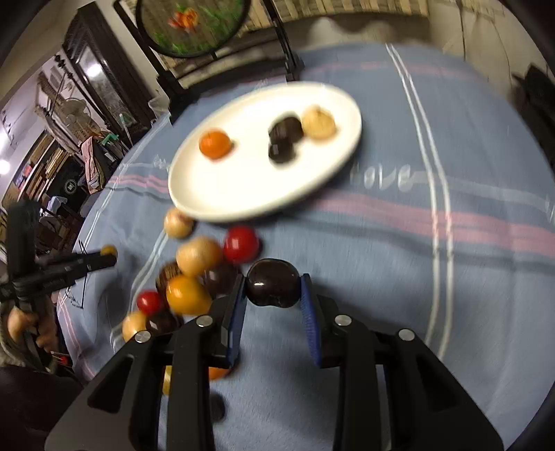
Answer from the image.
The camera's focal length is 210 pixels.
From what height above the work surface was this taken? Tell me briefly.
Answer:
The camera is at 15.8 cm.
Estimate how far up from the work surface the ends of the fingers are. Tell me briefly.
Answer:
The tips are 3.7 cm up.
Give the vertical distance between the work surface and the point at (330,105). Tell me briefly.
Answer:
Its height is 1.8 cm.
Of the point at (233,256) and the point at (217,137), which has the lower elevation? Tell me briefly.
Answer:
The point at (233,256) is lower.
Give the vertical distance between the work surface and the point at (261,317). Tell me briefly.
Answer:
It's 0.0 cm up.
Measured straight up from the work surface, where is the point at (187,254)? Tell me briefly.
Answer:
Its height is 3.5 cm.
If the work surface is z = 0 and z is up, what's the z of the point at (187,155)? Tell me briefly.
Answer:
It's 3.0 cm up.
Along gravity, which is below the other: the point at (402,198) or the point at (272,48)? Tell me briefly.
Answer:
The point at (402,198) is lower.
